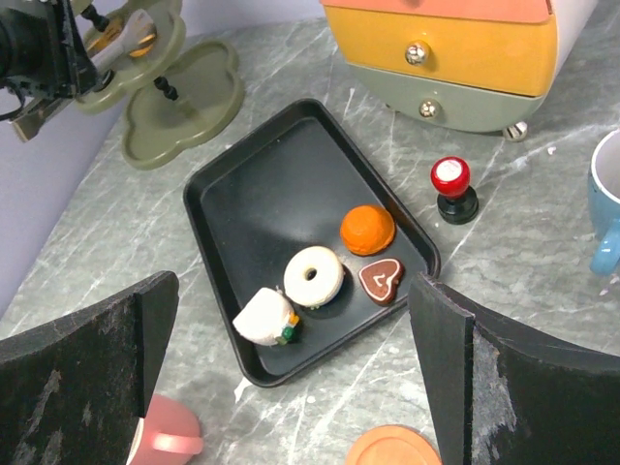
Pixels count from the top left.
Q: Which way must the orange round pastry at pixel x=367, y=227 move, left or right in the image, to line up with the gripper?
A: left
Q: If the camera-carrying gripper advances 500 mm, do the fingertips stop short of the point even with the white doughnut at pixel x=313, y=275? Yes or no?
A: no
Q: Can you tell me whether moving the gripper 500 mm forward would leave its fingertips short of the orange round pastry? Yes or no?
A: no
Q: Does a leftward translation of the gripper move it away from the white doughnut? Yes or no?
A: yes
